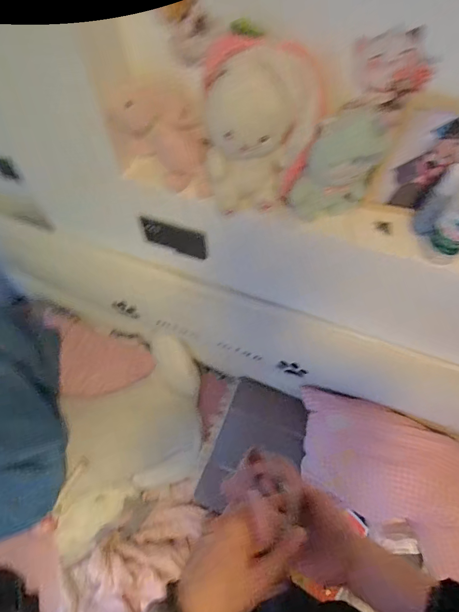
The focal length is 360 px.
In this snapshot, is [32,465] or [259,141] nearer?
[259,141]

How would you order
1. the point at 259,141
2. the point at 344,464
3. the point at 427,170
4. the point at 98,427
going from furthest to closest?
1. the point at 98,427
2. the point at 344,464
3. the point at 427,170
4. the point at 259,141

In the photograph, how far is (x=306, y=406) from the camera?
110.2cm

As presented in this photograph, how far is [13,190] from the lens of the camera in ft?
4.120

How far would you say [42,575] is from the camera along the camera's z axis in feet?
3.378

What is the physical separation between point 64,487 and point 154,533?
309 millimetres

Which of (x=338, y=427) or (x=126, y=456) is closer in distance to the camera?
(x=338, y=427)

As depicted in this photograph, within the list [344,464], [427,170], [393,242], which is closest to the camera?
[427,170]

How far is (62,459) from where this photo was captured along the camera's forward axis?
3.612 feet

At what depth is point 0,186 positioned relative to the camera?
125.7 centimetres

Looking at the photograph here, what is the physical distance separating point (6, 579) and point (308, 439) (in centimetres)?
95.1

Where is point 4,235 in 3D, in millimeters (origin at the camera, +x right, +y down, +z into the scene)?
(-832, -260, 1326)

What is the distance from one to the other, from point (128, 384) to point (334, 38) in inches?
43.54

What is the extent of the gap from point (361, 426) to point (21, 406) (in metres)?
0.993

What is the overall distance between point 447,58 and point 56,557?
4.938ft

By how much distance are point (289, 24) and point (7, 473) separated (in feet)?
4.398

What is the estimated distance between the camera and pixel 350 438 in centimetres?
102.5

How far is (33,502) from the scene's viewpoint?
1069 millimetres

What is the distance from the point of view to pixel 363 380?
1.055 meters

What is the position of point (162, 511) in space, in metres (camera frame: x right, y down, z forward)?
(-0.205, 0.628, 1.097)

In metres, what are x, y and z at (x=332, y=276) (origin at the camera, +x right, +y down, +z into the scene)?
(0.252, -0.071, 0.876)

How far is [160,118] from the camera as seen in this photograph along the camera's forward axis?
2.270ft

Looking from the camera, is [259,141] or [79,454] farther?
[79,454]
